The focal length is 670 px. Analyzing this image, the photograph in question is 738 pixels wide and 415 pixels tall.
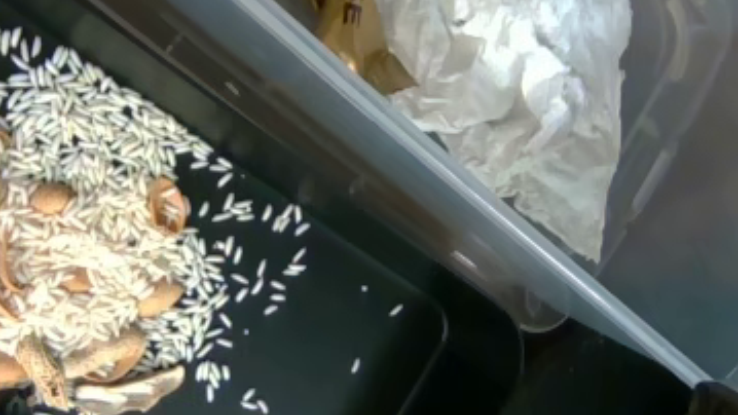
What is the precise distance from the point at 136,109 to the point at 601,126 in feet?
0.64

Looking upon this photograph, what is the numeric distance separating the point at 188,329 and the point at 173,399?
2.6cm

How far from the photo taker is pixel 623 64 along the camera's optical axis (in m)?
0.31

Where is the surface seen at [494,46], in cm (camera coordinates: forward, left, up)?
(23.5, -4.4, 5.7)

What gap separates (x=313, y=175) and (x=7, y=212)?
103mm

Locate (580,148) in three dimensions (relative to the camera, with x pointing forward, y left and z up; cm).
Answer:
(29.0, -9.2, 2.6)

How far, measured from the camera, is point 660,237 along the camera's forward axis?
29.9 centimetres

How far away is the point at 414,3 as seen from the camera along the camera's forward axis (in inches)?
9.06

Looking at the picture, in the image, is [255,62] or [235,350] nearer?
[255,62]

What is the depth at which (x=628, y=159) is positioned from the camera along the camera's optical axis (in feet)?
1.03

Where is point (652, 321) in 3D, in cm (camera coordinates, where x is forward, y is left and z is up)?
(27.0, -11.4, -4.6)

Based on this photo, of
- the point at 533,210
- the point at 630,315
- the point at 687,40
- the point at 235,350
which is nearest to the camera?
the point at 630,315

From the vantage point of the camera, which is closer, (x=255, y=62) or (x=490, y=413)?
(x=255, y=62)

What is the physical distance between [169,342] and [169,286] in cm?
2.1

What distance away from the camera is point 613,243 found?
1.020 feet

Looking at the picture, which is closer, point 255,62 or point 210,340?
point 255,62

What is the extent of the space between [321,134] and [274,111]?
0.02 m

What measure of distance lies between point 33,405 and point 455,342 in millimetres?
161

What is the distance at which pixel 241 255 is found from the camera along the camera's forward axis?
0.813 ft

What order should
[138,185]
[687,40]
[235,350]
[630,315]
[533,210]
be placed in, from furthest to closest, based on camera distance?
[687,40] > [533,210] > [235,350] > [138,185] > [630,315]

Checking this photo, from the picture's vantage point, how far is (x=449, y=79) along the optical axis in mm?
236

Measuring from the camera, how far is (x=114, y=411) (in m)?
0.23

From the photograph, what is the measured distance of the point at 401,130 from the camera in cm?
15.7
